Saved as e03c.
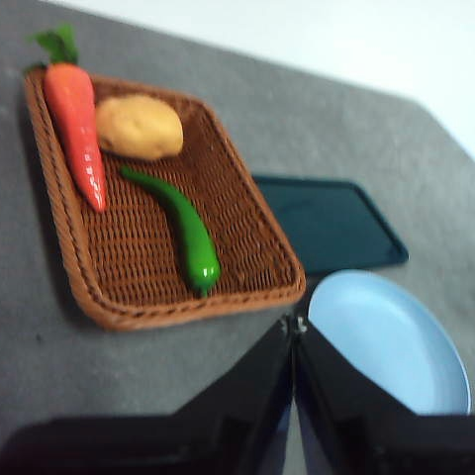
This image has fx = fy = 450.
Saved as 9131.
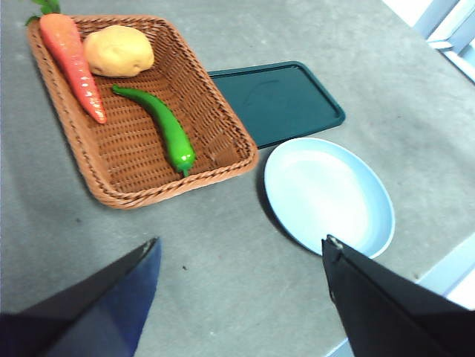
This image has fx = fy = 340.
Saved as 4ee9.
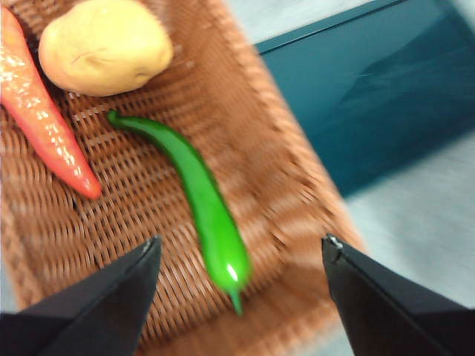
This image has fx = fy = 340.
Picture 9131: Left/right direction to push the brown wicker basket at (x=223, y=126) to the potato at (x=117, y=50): left.
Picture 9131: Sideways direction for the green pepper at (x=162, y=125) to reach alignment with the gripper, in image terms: right.
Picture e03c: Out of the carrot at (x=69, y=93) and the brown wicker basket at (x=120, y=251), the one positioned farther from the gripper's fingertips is the carrot.
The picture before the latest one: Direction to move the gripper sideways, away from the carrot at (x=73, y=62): right.
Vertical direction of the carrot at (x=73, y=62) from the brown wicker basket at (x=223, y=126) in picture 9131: up
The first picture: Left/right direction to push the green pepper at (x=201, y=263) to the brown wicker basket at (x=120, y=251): left.
